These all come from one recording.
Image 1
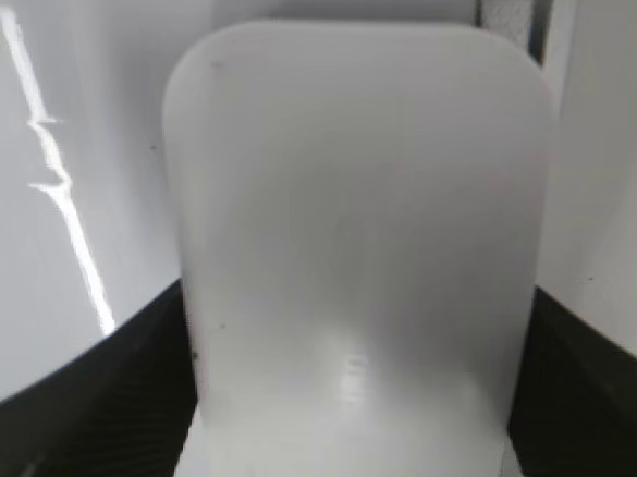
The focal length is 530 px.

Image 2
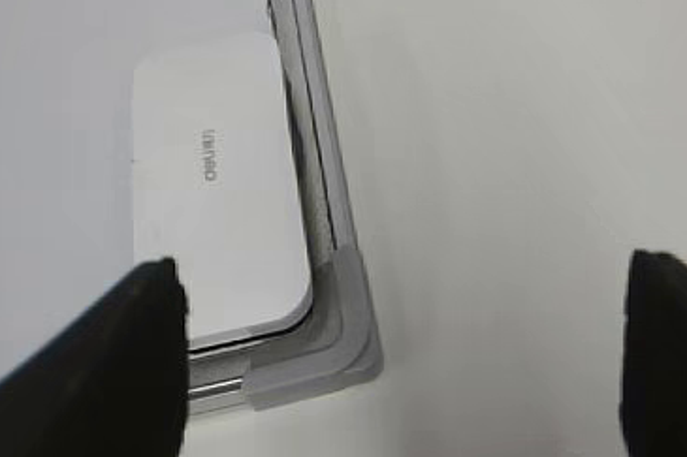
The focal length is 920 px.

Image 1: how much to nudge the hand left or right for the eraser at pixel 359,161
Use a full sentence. The left/right displacement of the eraser at pixel 359,161 relative to the tool tip is 2 mm to the right.
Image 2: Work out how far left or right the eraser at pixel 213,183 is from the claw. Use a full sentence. The off-center distance of the eraser at pixel 213,183 from the gripper centerline is 70 mm to the left.
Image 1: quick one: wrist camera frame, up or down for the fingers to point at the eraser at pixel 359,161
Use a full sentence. In the camera picture, the vertical way to aim at the eraser at pixel 359,161 is up.
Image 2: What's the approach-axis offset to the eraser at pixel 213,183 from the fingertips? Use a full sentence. Moving straight along its axis, the tool tip reaches the level of the eraser at pixel 213,183 after 224 mm.
